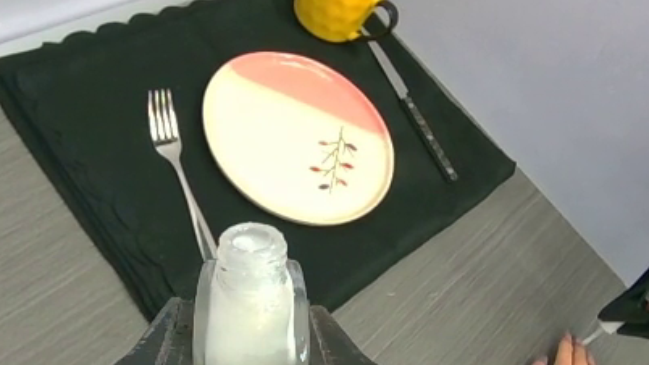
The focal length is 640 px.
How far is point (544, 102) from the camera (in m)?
0.758
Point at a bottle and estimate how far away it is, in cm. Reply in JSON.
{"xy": [252, 304], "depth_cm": 10.9}
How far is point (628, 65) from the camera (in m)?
0.673
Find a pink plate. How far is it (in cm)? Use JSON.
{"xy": [296, 134], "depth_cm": 64.3}
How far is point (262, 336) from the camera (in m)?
0.108
